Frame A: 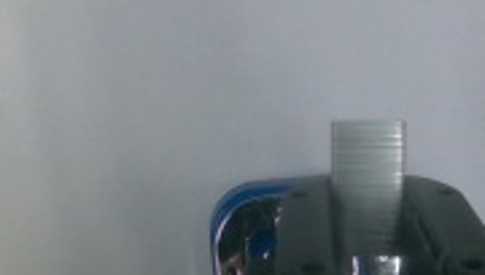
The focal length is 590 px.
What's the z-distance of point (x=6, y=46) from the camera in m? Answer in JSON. {"estimate_m": 0.193}
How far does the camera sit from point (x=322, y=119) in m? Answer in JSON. {"estimate_m": 0.180}
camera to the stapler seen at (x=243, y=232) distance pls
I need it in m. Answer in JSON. {"estimate_m": 0.164}
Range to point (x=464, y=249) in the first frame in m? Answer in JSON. {"estimate_m": 0.075}
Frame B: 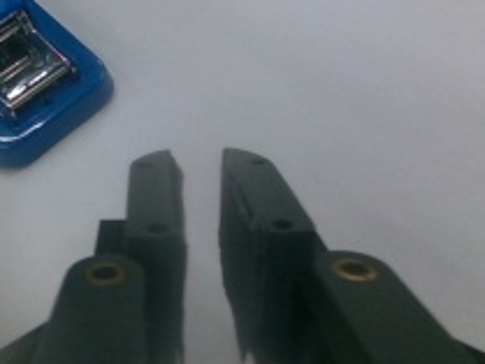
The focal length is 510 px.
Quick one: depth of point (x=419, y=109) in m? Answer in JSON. {"estimate_m": 0.170}
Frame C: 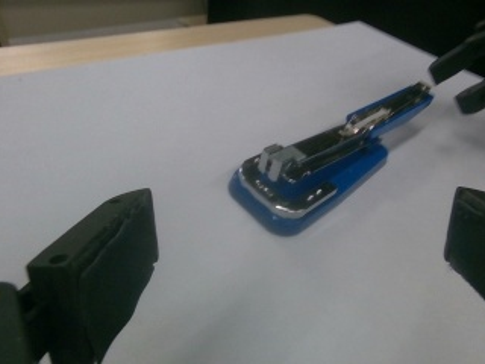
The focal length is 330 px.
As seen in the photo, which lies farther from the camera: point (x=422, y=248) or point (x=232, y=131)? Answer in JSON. {"estimate": "point (x=232, y=131)"}
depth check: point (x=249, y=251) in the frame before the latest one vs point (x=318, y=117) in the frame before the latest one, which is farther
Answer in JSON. {"estimate": "point (x=318, y=117) in the frame before the latest one"}
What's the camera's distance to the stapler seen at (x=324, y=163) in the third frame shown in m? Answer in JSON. {"estimate_m": 0.212}
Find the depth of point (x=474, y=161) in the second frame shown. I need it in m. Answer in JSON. {"estimate_m": 0.162}
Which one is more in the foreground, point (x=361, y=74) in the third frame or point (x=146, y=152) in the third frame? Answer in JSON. {"estimate": "point (x=146, y=152) in the third frame"}
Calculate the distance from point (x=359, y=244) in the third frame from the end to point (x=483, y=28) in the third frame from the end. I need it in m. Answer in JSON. {"estimate_m": 0.110}
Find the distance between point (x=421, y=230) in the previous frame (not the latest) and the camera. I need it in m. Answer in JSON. {"estimate_m": 0.150}
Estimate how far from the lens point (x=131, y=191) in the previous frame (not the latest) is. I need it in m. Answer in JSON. {"estimate_m": 0.089}
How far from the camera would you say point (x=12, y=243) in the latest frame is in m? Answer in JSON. {"estimate_m": 0.168}
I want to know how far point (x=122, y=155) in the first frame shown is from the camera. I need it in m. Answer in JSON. {"estimate_m": 0.186}
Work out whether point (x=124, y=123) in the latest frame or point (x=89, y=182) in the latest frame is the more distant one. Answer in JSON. {"estimate": "point (x=124, y=123) in the latest frame"}
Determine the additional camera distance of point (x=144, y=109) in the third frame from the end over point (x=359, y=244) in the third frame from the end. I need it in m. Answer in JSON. {"estimate_m": 0.090}
